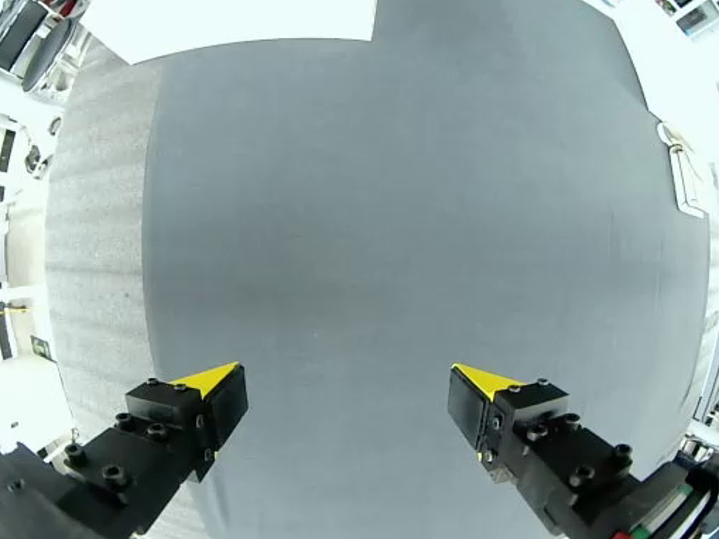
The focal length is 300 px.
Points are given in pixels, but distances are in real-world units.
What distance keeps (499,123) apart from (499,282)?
197mm

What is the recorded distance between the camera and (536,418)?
2.58 inches

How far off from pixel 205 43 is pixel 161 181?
196 millimetres

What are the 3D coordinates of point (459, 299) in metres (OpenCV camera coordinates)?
(0.112, 0.034, 0.319)

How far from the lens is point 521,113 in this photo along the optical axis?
1.028ft

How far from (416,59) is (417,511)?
0.623 m

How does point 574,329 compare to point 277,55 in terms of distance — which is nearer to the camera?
point 277,55

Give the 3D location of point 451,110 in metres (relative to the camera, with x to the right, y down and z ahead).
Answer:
(0.111, -0.189, 0.310)

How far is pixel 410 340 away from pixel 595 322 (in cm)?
28.7

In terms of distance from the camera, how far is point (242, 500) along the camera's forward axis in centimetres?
32.1

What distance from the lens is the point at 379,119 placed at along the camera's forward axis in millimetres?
307

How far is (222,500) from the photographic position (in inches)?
12.61

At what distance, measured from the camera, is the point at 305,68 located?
30.0cm

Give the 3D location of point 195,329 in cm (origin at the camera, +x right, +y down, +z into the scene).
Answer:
(-19.2, 7.1, 31.0)

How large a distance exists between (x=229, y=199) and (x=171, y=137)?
12.8 centimetres

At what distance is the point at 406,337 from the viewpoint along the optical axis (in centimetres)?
31.8

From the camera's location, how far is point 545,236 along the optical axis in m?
0.320

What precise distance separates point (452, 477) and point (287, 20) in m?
0.627

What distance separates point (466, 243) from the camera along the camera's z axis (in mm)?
317
